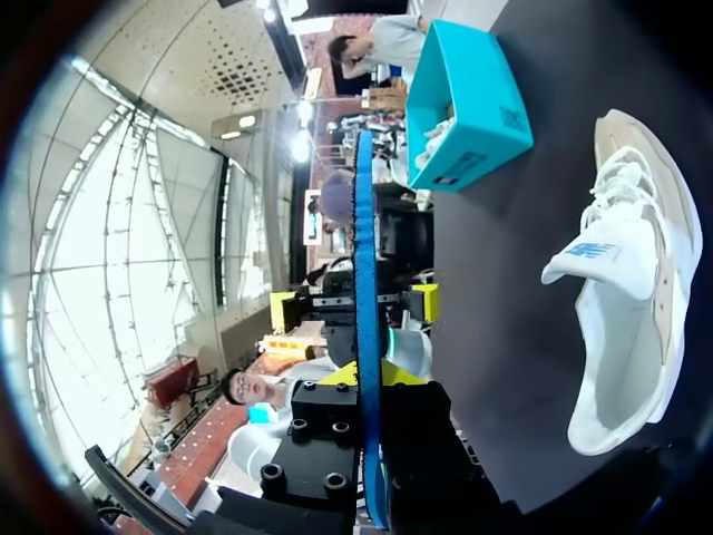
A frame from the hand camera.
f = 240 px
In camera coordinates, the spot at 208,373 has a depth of 4.49 metres.
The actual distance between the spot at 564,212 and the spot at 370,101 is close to 5.45 metres.
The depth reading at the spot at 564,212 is 0.23 metres.
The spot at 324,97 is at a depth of 4.70 metres.
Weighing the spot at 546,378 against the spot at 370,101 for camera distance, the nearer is the spot at 546,378.
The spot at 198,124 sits 4.12 metres from the camera.
